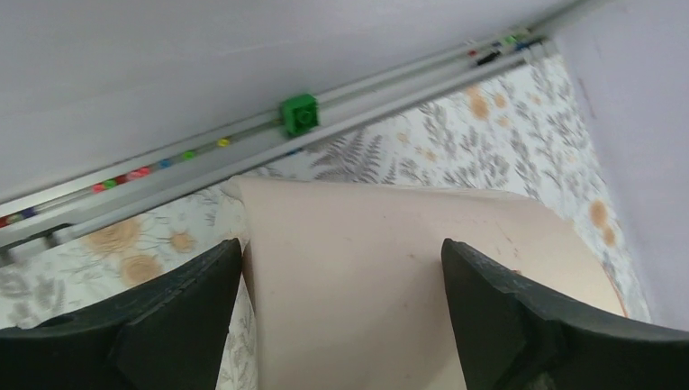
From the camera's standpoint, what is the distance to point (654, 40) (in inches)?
18.35

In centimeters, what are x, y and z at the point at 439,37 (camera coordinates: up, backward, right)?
(16.8, -41.2, 10.1)

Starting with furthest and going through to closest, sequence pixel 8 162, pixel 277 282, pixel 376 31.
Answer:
pixel 376 31 → pixel 8 162 → pixel 277 282

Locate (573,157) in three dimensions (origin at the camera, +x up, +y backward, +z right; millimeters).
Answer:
(54, -544, 327)

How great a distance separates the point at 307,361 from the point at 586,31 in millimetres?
601

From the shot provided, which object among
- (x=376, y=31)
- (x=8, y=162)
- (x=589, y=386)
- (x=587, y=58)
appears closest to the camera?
(x=589, y=386)

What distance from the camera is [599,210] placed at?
55.7 cm

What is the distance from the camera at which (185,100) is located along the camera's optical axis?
273 mm

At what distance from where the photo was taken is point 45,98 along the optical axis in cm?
18.9

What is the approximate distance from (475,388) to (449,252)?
0.045 m

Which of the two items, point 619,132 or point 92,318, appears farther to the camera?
point 619,132

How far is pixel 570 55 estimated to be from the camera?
1.819 feet

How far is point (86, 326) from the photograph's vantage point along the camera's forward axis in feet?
0.214

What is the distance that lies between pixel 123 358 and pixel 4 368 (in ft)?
0.063

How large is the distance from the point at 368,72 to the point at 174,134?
0.708 ft

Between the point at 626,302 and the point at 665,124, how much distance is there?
0.859ft

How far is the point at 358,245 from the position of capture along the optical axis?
0.143 m

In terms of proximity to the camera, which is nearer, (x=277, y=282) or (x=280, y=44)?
(x=277, y=282)

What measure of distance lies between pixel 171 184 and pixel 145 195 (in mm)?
27

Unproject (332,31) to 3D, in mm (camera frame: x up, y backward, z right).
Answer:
(110, -262, -8)

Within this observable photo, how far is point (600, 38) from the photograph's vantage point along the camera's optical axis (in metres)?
0.515

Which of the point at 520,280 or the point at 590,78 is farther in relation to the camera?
the point at 590,78

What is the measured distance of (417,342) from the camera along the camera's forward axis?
13.6 centimetres
